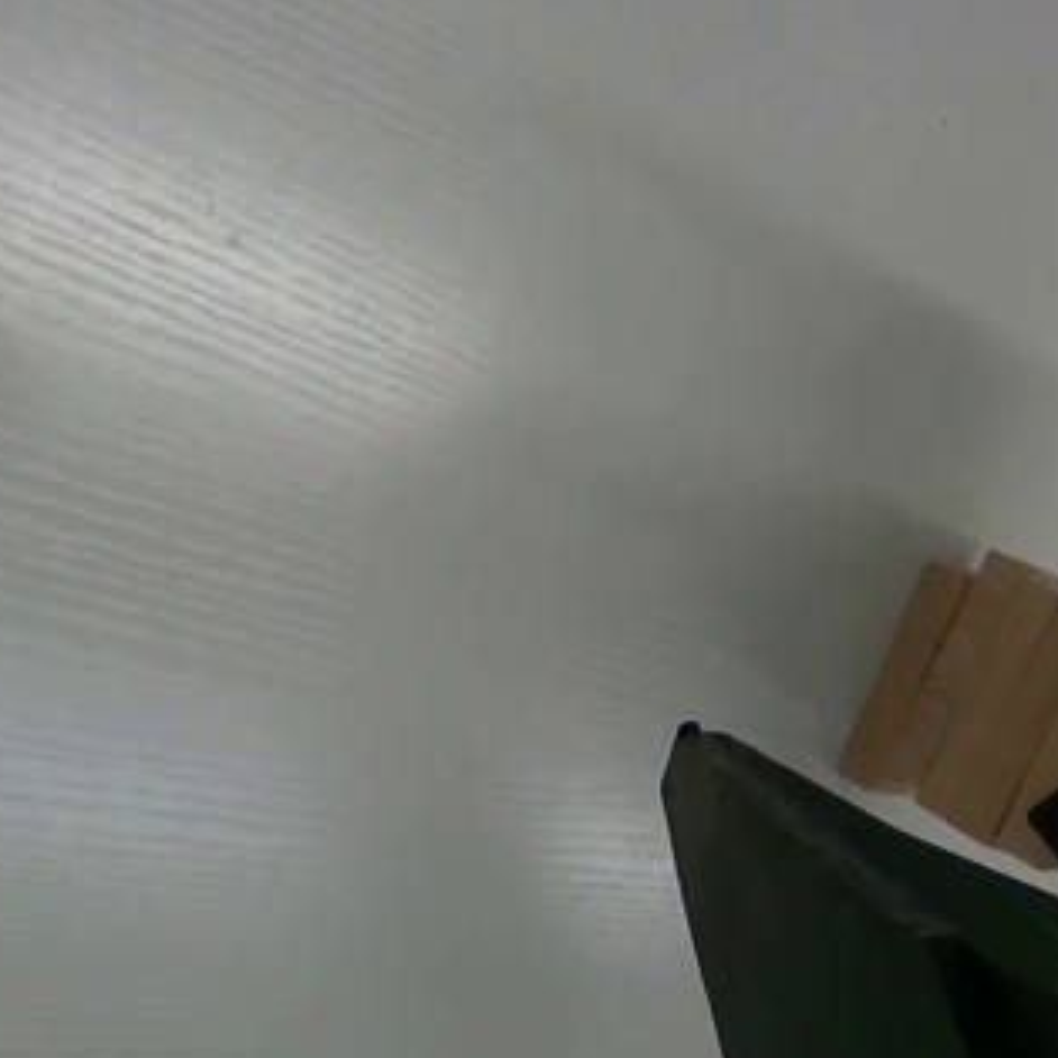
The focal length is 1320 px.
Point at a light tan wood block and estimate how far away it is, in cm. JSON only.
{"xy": [1005, 591], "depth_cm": 38.8}
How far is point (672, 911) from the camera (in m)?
0.409
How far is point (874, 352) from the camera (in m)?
0.361
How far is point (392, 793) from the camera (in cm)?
33.6
